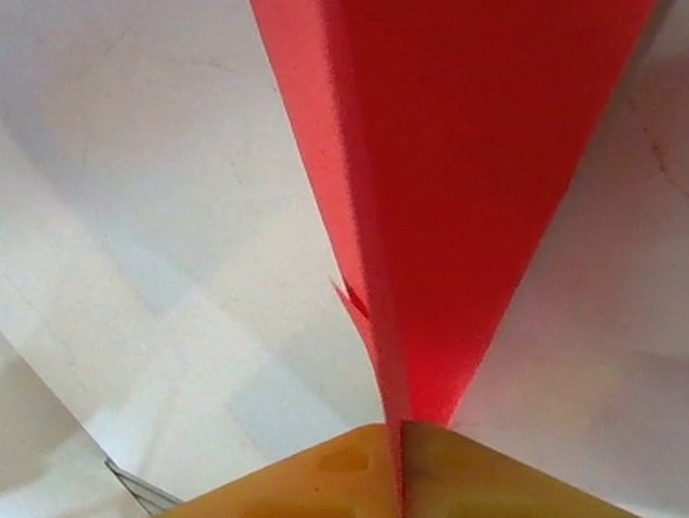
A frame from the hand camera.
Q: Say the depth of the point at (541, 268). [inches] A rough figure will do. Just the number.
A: 5
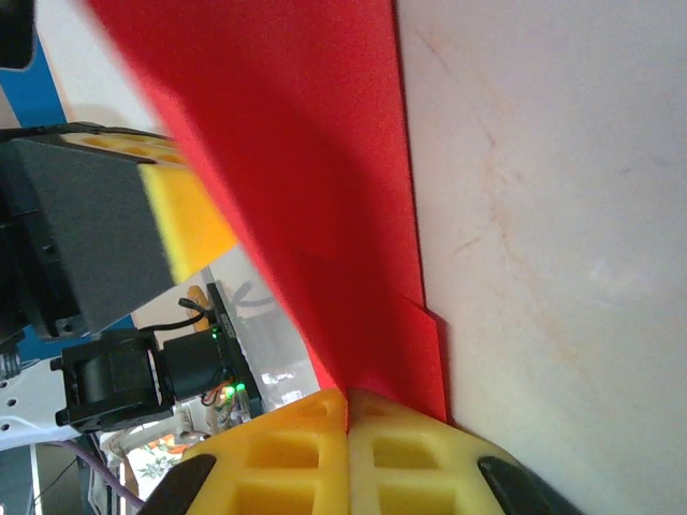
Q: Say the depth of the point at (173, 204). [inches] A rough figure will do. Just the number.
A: 5
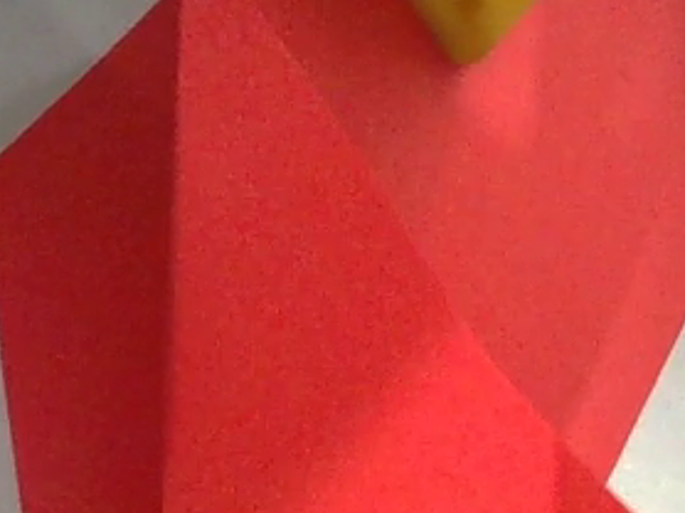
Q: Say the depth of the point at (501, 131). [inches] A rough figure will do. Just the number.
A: 5
